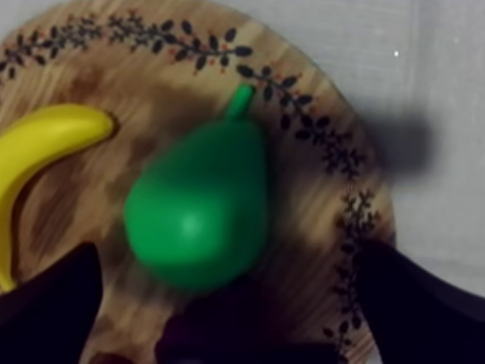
1. Does the pear span less than 20 centimeters in width? (Y/N)
Y
2. Which way does the pear have to go in the picture to reach the board near (185, 75)? Up or down?
up
